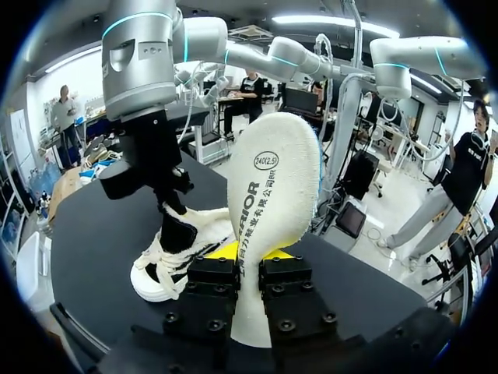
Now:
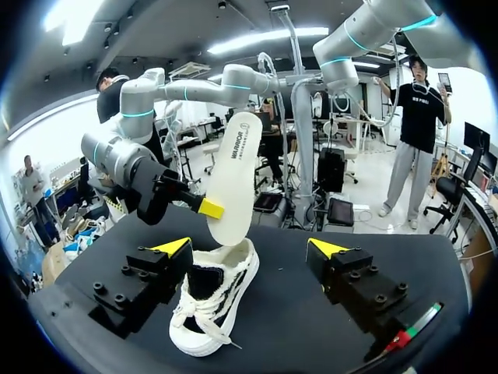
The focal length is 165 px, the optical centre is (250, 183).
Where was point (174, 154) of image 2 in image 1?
[214, 108]
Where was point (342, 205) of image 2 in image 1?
[356, 214]
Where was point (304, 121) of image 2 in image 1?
[347, 116]
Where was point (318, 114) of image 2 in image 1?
[364, 114]
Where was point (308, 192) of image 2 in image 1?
[328, 187]
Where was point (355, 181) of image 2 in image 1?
[380, 195]
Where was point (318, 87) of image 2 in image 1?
[371, 87]
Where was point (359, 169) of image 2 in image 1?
[388, 185]
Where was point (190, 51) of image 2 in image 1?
[254, 15]
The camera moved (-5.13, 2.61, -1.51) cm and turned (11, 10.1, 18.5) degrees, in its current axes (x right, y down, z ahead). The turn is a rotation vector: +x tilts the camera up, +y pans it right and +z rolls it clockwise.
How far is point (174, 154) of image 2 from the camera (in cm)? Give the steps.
In image 1: (214, 108)
Lens distortion: too large to triangulate
Estimated depth ≈ 183.3 cm
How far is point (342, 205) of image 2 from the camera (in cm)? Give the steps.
In image 1: (356, 214)
Lens distortion: too large to triangulate
Estimated depth ≈ 107.2 cm
